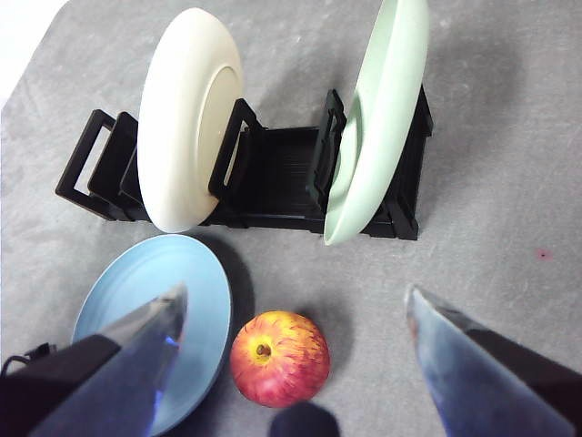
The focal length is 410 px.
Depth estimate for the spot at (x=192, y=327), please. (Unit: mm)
408 millimeters
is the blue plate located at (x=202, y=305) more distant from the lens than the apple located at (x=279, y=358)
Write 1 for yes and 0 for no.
1
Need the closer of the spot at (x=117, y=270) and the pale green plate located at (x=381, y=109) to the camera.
the pale green plate located at (x=381, y=109)
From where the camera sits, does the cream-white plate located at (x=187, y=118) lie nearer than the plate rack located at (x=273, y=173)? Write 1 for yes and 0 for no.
1
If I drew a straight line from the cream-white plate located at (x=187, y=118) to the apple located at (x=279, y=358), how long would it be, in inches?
7.3 inches
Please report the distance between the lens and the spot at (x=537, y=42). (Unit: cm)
37.9 centimeters
